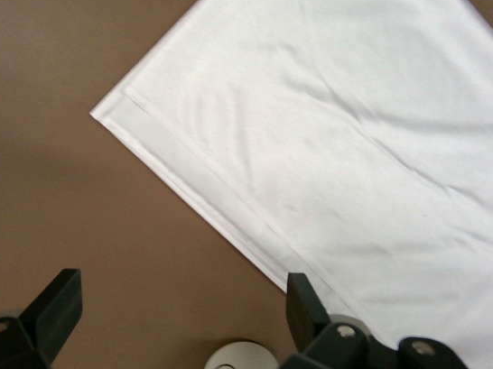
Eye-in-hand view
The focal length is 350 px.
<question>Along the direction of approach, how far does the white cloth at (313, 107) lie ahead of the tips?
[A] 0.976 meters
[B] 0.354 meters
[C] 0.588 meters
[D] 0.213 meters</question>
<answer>[D]</answer>
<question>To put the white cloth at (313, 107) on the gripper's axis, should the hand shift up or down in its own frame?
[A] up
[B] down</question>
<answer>[A]</answer>
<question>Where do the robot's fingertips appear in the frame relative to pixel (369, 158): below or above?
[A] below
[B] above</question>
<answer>[A]</answer>
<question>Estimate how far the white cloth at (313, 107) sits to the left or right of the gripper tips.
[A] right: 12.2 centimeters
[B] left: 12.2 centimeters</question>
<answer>[A]</answer>
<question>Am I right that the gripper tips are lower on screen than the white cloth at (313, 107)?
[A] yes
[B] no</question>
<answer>[A]</answer>
